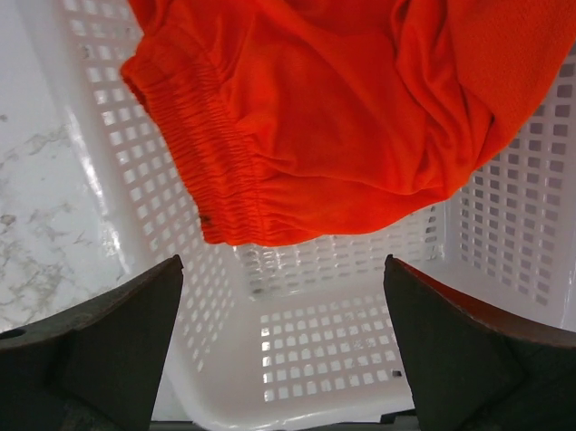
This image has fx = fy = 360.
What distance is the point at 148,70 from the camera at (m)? Approximately 0.184 metres.
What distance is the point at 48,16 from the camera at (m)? Approximately 0.150 metres.
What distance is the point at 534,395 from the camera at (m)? Approximately 0.060 metres.
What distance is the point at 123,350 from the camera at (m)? Approximately 0.096 metres.
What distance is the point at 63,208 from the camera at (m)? Approximately 0.286 metres.
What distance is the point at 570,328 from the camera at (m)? Approximately 0.221 metres.
